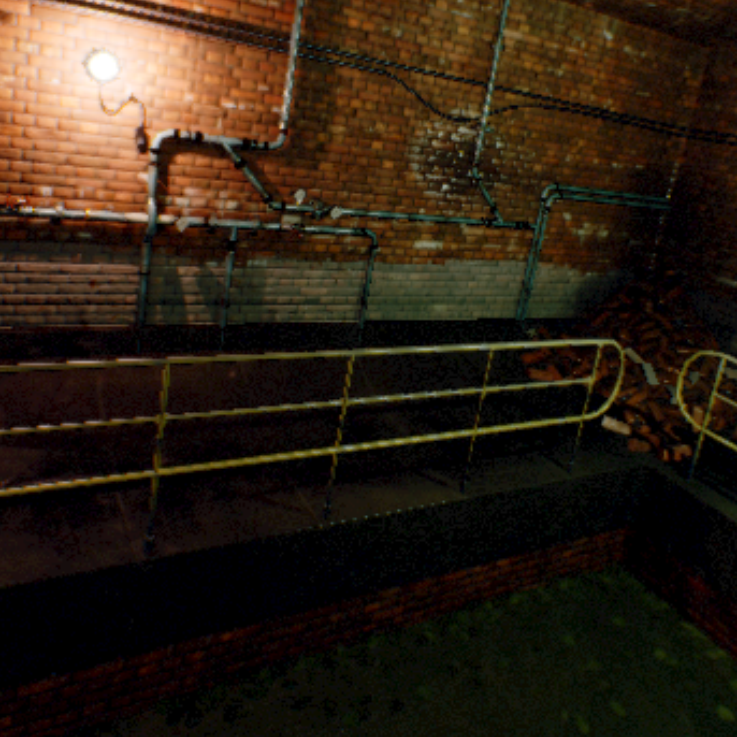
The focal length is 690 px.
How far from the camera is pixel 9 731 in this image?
481 centimetres

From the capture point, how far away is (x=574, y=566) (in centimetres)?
715

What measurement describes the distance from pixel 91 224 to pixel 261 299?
1.71 meters

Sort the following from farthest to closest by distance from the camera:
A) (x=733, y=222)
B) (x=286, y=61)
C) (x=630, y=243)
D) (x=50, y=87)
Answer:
(x=630, y=243)
(x=733, y=222)
(x=286, y=61)
(x=50, y=87)

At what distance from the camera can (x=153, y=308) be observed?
638cm

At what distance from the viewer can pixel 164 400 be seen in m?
4.35

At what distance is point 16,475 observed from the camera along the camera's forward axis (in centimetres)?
508

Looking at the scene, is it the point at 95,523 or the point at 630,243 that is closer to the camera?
the point at 95,523

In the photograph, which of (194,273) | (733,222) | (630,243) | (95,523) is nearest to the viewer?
(95,523)

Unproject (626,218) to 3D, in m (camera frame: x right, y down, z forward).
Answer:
(3.46, -2.04, 8.77)

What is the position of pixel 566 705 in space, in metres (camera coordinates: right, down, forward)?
(2.19, 3.58, 8.07)

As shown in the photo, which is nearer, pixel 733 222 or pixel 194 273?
pixel 194 273

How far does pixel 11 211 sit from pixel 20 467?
195 centimetres

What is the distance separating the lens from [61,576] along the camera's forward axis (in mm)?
4450

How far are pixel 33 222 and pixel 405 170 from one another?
348cm

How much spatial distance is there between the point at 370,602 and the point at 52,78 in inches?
191

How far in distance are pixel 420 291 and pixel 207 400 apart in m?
2.69

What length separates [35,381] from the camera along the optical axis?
230 inches

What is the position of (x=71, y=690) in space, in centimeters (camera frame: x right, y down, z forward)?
(-186, 198, 491)

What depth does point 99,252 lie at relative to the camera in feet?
19.6

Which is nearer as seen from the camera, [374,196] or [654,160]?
[374,196]

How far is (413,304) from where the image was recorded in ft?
25.3

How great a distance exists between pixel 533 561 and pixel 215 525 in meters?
3.21
